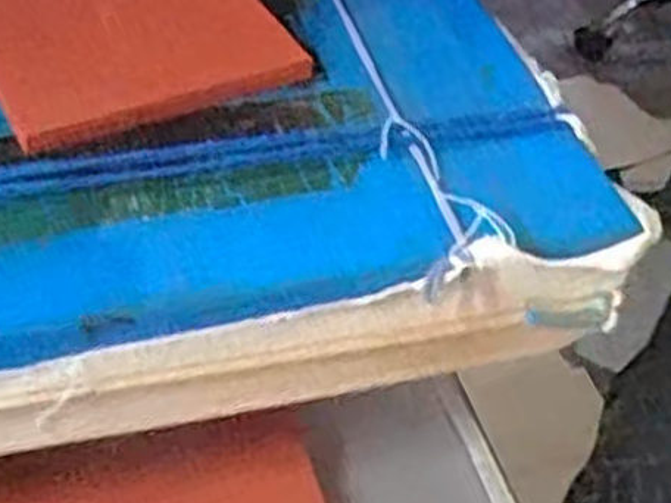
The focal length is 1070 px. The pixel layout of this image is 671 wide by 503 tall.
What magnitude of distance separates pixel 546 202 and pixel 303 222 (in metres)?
0.07

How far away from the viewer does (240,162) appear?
0.976ft

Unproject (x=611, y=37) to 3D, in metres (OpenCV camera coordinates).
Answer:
(0.551, -0.432, 2.194)

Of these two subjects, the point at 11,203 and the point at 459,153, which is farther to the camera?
the point at 459,153

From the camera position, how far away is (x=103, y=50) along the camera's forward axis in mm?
312

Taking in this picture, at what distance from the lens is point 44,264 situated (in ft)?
0.87

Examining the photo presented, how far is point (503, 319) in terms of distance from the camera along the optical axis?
30.8 centimetres

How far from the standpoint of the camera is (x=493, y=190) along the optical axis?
0.999 feet

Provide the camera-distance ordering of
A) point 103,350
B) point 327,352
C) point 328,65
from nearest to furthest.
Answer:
point 103,350 < point 327,352 < point 328,65

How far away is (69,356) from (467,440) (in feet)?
0.61

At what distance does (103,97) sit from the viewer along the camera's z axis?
300 millimetres

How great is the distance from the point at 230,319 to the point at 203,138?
57mm

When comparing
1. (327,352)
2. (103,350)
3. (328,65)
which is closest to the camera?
(103,350)

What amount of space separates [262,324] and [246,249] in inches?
0.77

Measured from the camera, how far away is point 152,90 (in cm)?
30.4

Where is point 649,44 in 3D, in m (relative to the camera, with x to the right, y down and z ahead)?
(0.624, -0.416, 2.192)

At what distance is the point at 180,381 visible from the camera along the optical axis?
0.926 feet

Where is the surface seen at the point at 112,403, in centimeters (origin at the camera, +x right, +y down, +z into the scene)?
(-5.8, 4.0, 28.1)

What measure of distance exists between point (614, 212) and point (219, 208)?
108mm

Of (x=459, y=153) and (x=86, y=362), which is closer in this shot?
(x=86, y=362)

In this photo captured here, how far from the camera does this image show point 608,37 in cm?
219.5

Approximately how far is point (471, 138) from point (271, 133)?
59mm

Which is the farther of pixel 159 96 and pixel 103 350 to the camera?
pixel 159 96
